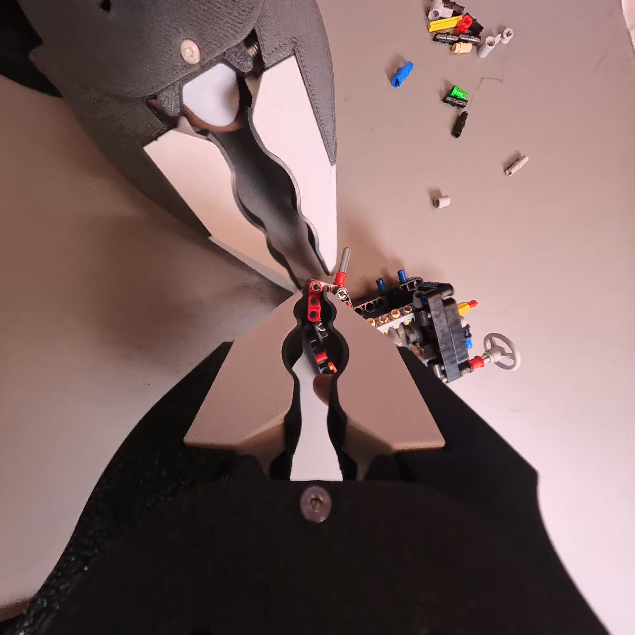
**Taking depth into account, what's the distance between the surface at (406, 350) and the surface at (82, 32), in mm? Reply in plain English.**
Going straight from the surface at (406, 350) to the surface at (82, 32) covers 141 mm.

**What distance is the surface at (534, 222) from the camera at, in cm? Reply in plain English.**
The estimated depth of the surface at (534, 222) from the camera is 20 cm.

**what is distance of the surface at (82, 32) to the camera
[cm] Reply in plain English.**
Along the camera's viewing axis, the surface at (82, 32) is 8 cm out.

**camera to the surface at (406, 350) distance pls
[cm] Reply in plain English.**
Looking through the camera, the surface at (406, 350) is about 9 cm away.

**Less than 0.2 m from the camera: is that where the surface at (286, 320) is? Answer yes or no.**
yes

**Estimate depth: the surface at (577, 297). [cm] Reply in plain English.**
The estimated depth of the surface at (577, 297) from the camera is 20 cm.

